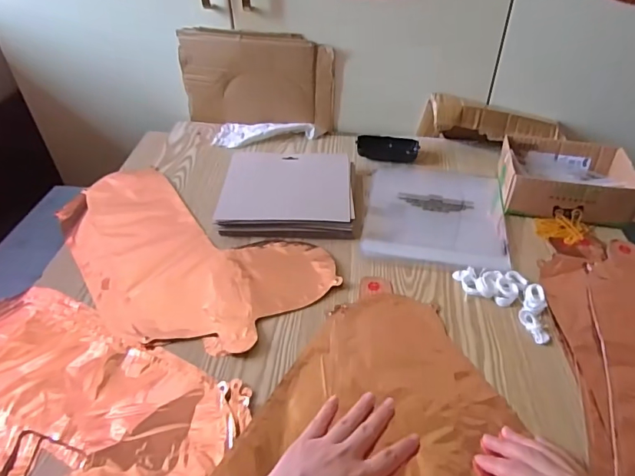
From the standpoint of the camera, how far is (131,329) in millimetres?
540

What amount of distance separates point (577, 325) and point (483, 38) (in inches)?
19.80

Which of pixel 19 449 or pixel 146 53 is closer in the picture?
pixel 19 449

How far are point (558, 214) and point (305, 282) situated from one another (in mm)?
395

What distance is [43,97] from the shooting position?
0.984 metres

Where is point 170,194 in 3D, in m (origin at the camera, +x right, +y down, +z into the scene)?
(-0.235, -0.071, 0.726)

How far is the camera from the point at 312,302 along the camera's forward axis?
0.562 meters

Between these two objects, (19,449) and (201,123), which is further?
(201,123)

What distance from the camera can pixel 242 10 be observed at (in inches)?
29.25

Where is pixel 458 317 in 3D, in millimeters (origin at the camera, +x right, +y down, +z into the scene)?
(172, 95, 544)

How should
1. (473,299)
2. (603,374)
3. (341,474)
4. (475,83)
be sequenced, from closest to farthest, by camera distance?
(341,474)
(603,374)
(473,299)
(475,83)

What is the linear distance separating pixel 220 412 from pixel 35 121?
868mm

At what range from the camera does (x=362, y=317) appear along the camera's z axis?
54.7cm

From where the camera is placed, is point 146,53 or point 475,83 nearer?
point 475,83

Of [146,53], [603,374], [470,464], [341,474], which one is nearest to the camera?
[341,474]

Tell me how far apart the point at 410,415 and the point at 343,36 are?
0.607 m

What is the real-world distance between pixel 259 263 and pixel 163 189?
24.2 centimetres

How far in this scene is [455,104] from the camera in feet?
2.571

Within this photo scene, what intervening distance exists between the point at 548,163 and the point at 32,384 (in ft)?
2.538

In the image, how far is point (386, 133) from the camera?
86.3 centimetres

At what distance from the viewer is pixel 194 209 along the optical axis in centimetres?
69.8

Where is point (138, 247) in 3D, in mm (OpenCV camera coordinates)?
(-251, 12, 647)

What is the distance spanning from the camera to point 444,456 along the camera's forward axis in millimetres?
427
